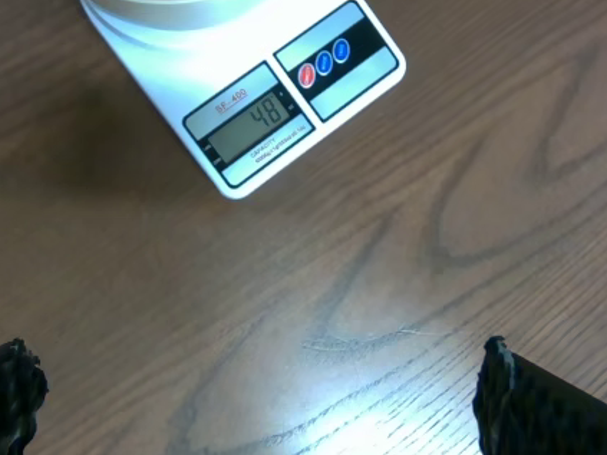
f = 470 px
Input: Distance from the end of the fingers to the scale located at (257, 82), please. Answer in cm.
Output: about 23.4 cm
